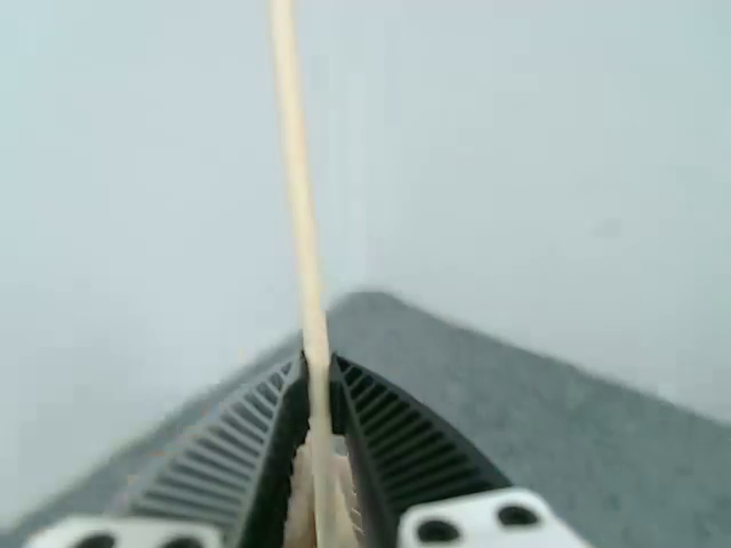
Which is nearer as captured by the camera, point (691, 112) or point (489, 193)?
point (691, 112)

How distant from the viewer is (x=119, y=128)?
444 millimetres

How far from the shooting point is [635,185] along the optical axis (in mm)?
587

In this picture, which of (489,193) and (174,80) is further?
(489,193)

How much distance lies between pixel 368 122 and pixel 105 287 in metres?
0.404

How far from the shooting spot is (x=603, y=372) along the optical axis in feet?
2.286

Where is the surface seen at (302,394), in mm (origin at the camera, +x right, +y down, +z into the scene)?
(-14, 27, 117)

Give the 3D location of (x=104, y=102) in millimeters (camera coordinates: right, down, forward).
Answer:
(-215, -143, 433)

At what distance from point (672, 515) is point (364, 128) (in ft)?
1.856

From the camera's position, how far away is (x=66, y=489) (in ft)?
1.624

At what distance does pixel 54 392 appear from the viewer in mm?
459

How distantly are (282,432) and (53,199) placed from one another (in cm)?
40.2

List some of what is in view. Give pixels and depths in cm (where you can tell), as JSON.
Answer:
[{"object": "pale wall", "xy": [548, 137], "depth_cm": 61.5}, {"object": "thin wooden chopstick", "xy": [295, 172]}]

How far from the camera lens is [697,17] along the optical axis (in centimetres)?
49.6

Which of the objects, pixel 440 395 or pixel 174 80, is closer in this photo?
pixel 174 80

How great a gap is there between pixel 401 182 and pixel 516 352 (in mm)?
300

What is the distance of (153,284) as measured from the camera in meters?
0.508

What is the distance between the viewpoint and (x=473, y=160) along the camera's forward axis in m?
0.672
